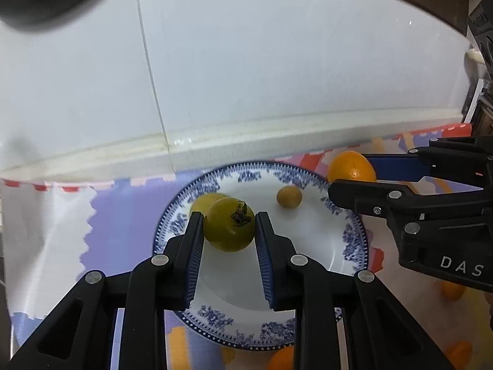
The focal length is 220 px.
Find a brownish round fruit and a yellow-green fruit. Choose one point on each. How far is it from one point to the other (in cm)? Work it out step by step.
Brownish round fruit: at (289, 195), depth ≈ 23.4 cm
Yellow-green fruit: at (228, 223), depth ≈ 10.0 cm
Difference in the image plane ≈ 6.6 cm
Depth difference = 23.4 - 10.0 = 13.4 cm
Total distance = √(difference in the image plane² + depth difference²) = √(6.6² + 13.4²) = 14.9 cm
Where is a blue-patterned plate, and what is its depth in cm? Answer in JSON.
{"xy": [230, 311], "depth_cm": 15.9}
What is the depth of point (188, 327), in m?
0.152
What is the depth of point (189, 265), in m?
0.075
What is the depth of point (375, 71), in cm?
25.5
